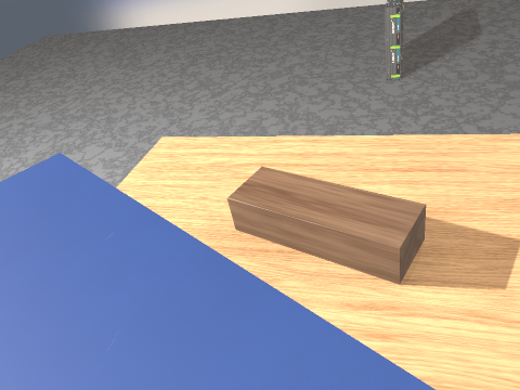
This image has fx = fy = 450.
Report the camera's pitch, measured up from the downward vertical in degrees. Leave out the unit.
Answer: 55
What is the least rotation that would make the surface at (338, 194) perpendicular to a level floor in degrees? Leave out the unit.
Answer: 90
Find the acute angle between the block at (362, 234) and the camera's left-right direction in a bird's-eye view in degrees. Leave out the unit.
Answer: 35
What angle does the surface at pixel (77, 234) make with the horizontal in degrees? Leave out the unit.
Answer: 0
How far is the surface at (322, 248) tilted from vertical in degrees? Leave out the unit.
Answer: 0
